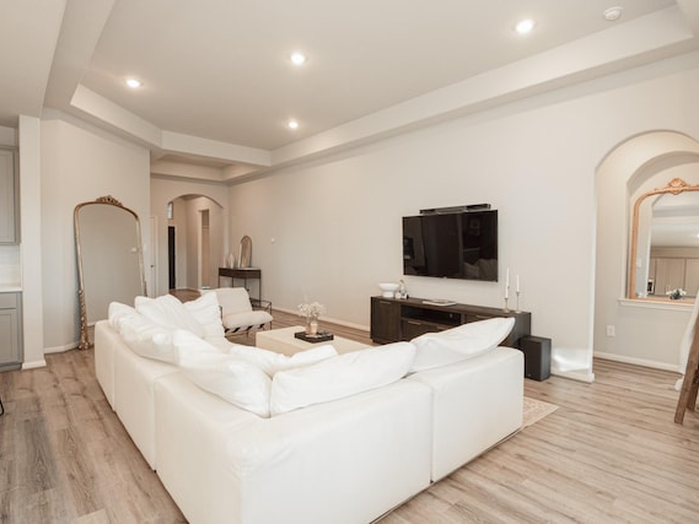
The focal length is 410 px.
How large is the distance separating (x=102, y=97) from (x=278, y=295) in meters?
4.50

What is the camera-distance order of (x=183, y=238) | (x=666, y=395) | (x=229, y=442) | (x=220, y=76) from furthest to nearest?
(x=183, y=238) → (x=220, y=76) → (x=666, y=395) → (x=229, y=442)

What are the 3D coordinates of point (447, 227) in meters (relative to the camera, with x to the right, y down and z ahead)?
(1.20, -0.42, 4.97)

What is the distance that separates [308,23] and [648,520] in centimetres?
396

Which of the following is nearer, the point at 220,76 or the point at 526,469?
the point at 526,469

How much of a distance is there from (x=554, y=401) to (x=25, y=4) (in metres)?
4.61

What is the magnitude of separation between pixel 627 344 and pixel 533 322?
1286 mm

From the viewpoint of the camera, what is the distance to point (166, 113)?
5.61 m

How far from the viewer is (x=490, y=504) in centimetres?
205

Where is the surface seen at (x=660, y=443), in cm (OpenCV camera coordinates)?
(207, 121, 271)

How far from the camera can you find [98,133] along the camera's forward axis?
538 centimetres

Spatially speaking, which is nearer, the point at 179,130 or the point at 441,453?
the point at 441,453

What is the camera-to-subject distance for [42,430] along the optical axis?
9.34ft

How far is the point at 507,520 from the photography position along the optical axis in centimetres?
194

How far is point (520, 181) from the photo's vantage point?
173 inches

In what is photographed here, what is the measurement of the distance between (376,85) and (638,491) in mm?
4286

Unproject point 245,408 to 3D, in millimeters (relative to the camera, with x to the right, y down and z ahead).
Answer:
(-430, 603, 1684)

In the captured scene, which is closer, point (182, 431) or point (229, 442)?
point (229, 442)

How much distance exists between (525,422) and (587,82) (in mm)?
3177

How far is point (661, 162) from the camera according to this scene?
14.9 feet

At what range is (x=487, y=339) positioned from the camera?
2.54 m

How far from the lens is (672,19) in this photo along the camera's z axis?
123 inches

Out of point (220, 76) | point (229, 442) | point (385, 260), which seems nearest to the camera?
point (229, 442)
